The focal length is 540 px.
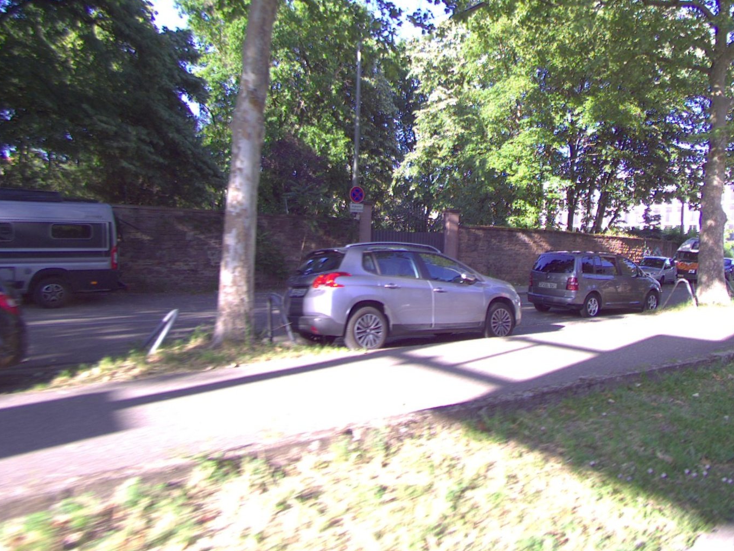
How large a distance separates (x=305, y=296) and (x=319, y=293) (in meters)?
0.38

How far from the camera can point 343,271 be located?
745 centimetres

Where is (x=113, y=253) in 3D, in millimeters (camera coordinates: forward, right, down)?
(14321, -6355, -548)

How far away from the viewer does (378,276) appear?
7.60m

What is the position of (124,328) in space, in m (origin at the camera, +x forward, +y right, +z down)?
(9.80, -4.13, 0.86)

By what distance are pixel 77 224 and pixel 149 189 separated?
969 centimetres

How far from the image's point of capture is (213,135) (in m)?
50.0

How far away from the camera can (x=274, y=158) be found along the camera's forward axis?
33.0 m

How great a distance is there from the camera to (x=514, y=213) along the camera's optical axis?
1080 inches

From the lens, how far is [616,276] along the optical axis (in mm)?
13266

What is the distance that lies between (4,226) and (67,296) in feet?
6.59

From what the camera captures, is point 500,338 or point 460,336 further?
point 460,336

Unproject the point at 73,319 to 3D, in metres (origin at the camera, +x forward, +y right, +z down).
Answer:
(10.96, -5.56, 0.79)

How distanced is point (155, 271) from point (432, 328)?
466 inches

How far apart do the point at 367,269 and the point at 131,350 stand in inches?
120

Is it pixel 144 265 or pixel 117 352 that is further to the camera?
pixel 144 265

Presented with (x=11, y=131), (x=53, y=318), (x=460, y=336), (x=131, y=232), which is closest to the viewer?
(x=460, y=336)

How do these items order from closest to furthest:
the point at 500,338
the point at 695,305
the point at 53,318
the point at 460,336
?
the point at 500,338 < the point at 460,336 < the point at 53,318 < the point at 695,305

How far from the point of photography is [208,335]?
22.4 ft

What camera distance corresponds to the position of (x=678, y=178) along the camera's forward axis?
27267 mm

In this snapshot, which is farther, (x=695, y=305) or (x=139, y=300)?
(x=139, y=300)

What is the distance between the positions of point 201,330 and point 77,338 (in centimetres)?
283

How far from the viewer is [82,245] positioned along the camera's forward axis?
551 inches
